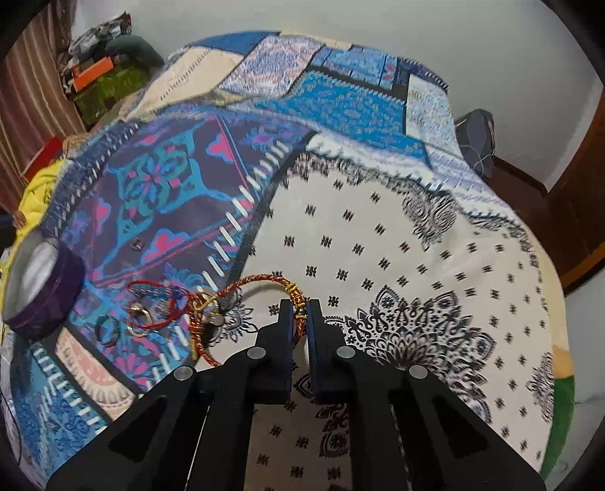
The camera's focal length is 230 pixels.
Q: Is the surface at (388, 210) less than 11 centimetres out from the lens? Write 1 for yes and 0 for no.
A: 0
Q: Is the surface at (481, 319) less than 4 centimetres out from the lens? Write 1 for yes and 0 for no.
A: 0
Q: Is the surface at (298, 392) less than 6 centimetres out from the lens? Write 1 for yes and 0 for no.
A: 0
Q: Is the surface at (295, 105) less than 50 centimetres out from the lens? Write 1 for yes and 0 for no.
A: 1
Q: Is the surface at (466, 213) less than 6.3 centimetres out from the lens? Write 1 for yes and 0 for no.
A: 0
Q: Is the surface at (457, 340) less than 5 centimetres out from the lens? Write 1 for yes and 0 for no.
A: 0
